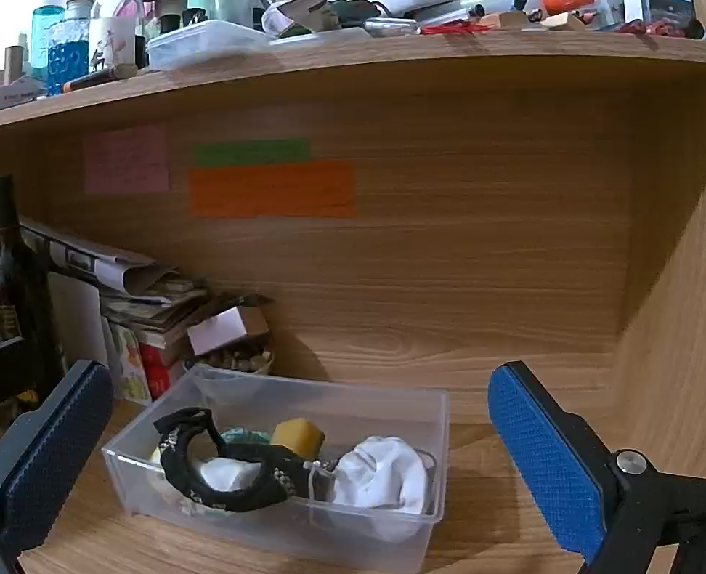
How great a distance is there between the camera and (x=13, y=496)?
0.170 feet

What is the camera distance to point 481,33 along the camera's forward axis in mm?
219

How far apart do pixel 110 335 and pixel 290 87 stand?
1.112 ft

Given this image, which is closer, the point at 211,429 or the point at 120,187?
the point at 211,429

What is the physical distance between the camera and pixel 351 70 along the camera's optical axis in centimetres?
26.6

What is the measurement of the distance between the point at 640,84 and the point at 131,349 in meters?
0.590

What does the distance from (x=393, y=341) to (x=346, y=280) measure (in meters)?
0.091

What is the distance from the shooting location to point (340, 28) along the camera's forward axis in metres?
0.243

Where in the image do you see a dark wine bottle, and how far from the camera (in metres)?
[10, 277], 0.349 metres

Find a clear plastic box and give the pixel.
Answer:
(268,521)

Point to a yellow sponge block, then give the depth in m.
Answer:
(298, 431), 0.372 m

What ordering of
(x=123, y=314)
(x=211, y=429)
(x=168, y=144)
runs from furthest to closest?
(x=168, y=144)
(x=123, y=314)
(x=211, y=429)

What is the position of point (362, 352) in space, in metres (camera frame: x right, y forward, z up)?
(0.013, 0.539, -0.079)

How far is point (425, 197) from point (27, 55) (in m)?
0.483

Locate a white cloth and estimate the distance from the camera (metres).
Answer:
(384, 477), 0.287 metres

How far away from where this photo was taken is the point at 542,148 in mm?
429

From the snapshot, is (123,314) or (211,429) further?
(123,314)

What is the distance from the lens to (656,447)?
1.087 ft

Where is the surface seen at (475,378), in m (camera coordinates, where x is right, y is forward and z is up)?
(0.149, 0.523, -0.112)

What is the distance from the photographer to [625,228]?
436 millimetres

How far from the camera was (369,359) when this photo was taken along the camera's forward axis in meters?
0.541
